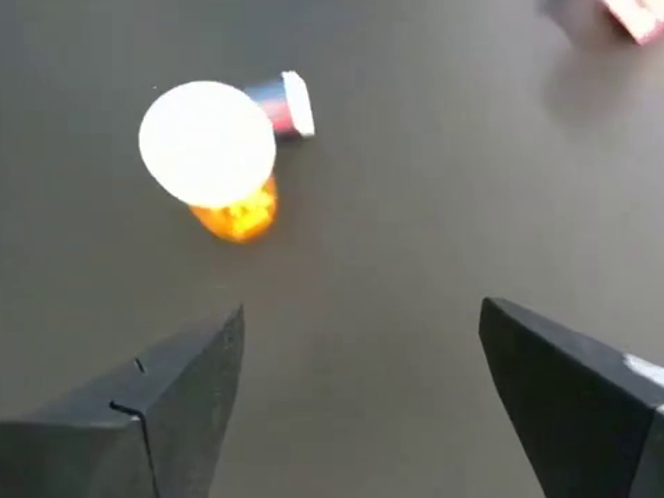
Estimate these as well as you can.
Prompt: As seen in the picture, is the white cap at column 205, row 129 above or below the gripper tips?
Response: The white cap at column 205, row 129 appears above the gripper tips in the picture.

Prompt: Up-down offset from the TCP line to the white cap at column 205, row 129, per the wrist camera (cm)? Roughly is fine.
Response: Go 4 centimetres up.

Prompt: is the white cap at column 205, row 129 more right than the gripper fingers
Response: no

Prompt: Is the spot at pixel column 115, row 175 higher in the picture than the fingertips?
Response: Yes.

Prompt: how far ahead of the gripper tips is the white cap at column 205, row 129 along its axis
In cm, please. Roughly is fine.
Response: I'd say 7 centimetres.

